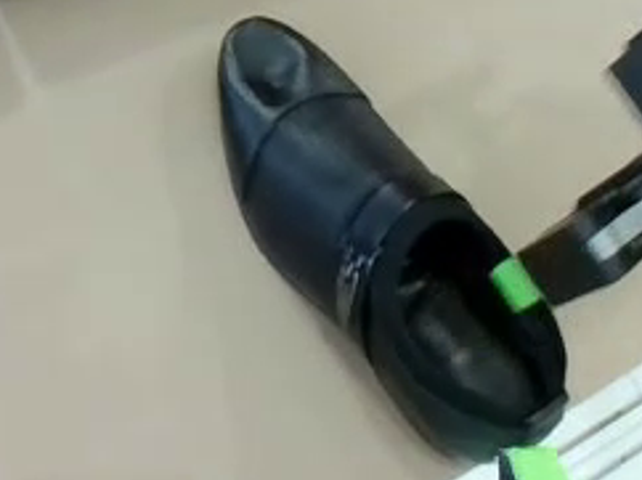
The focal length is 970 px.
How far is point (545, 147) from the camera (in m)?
0.556
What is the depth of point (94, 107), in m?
0.539
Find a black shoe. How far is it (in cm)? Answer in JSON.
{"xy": [362, 229], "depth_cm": 45.6}
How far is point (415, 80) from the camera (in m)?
0.560
